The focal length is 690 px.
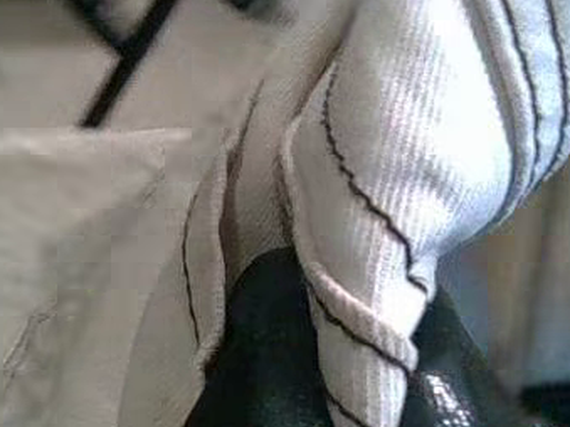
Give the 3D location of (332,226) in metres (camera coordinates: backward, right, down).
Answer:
(-0.066, 0.005, 0.001)

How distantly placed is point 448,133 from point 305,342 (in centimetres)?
2.5

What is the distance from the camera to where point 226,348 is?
7.0 centimetres

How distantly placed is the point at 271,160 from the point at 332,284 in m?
0.022

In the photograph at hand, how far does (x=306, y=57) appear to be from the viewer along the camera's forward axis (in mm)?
82

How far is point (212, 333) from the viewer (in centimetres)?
8.2

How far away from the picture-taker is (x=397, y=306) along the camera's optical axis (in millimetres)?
64

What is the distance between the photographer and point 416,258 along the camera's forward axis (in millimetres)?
66

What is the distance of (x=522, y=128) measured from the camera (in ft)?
0.242

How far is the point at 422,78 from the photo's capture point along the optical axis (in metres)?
0.067

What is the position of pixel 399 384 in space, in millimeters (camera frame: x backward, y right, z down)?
(-60, 10, 15)

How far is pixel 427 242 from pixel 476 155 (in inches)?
0.43

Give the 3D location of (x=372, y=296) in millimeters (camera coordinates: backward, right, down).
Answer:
(-63, 8, 8)

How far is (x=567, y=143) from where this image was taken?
0.080 m

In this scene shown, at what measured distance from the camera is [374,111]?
0.220ft

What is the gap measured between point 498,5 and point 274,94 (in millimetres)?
28

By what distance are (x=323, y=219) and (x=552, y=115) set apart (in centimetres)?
3.0
